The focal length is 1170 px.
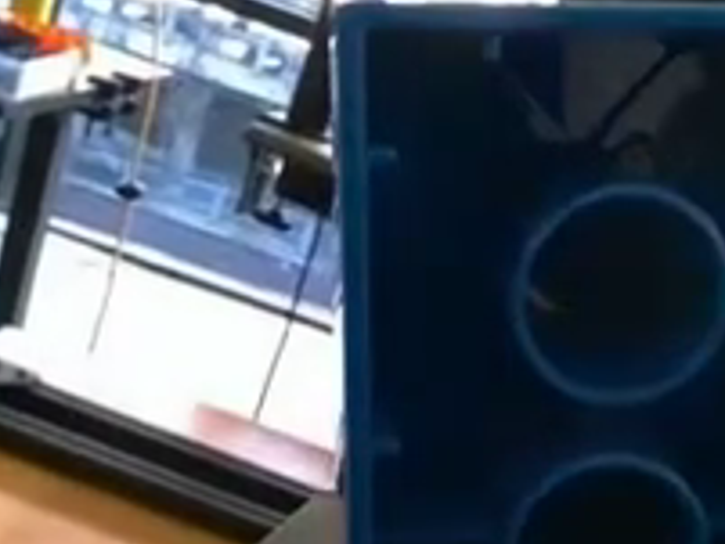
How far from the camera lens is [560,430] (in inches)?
2.81

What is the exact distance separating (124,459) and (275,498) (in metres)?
0.102

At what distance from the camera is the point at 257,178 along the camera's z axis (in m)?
1.278

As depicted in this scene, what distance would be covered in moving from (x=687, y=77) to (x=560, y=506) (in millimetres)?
27

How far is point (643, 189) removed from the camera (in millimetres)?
68

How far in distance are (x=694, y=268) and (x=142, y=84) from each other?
2.430 meters

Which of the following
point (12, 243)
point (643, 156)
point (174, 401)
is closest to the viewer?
point (643, 156)

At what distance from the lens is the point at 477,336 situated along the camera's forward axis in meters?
0.071

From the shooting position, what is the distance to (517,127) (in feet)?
0.226

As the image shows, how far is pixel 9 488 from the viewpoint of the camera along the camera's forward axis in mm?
719

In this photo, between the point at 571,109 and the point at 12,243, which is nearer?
the point at 571,109

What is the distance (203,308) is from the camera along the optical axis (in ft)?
10.707

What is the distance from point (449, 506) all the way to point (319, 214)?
1177mm

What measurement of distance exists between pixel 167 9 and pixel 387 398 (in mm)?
3584

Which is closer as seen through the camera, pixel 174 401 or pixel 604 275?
pixel 604 275

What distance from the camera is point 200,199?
141.36 inches

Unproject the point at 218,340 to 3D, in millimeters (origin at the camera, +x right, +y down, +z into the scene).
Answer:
(-374, 184, 3098)

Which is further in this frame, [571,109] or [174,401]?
[174,401]

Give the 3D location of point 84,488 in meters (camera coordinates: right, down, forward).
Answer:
(-0.175, 0.138, 0.745)

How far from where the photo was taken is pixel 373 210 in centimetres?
7.1

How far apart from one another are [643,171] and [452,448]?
0.81 inches

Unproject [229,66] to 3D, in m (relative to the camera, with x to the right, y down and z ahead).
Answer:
(-0.386, -0.600, 3.521)

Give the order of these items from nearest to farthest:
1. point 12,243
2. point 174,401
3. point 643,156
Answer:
point 643,156 → point 174,401 → point 12,243
